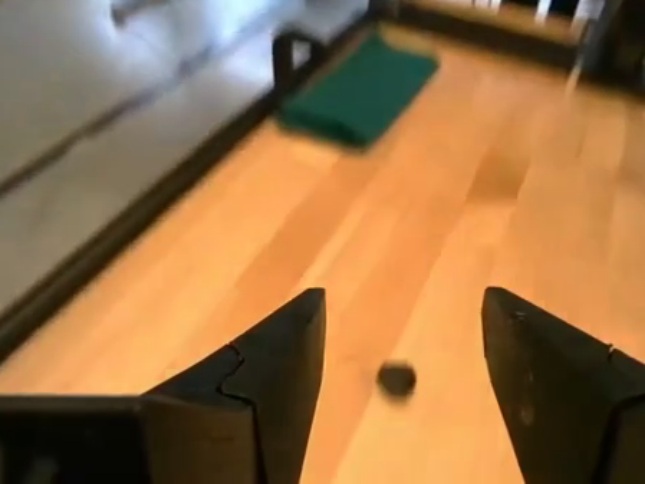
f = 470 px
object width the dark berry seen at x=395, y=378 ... 1.1 in.
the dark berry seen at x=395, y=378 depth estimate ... 13.0 in.
